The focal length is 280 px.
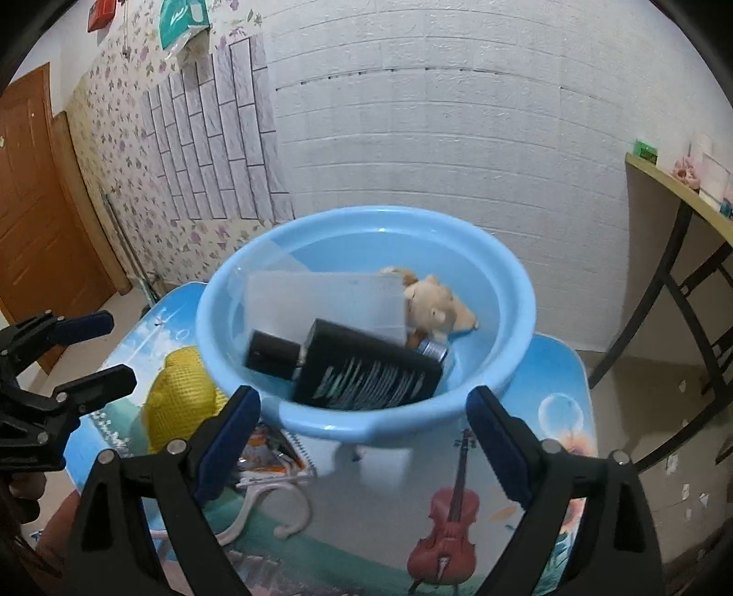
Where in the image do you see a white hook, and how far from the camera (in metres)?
[303, 512], 0.155 metres

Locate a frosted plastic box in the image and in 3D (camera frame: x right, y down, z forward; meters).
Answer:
(325,298), at (-0.025, -0.007, 0.185)

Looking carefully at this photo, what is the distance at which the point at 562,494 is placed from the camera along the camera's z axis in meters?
0.045

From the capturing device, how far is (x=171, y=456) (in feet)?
0.193

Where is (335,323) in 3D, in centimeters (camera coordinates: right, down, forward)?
(-1.8, 0.9, 17.9)

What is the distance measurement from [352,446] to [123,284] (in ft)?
6.839

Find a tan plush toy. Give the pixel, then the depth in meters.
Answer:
(440, 305), 0.229 meters

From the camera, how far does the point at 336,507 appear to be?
0.158 metres

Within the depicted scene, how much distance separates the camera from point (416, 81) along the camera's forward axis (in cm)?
44.6

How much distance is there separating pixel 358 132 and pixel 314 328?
58.3 centimetres

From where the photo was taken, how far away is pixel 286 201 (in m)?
0.761

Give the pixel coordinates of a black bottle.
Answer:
(367, 372)

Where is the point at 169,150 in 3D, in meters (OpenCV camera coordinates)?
(-0.711, -0.581, 0.721)

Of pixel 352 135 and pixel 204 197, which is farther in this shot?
pixel 204 197

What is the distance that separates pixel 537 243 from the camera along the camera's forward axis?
1.976 feet

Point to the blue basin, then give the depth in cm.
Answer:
(367, 413), 11.7 cm

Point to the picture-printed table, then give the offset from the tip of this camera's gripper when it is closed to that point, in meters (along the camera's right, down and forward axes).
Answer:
[564,381], offset (0.190, 0.032, 0.083)

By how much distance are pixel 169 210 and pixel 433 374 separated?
48.64 inches

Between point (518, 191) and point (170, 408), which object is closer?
point (170, 408)

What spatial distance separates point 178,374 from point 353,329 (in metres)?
0.132

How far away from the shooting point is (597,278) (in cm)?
58.3

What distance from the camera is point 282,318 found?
187 mm

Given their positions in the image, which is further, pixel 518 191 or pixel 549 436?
pixel 518 191
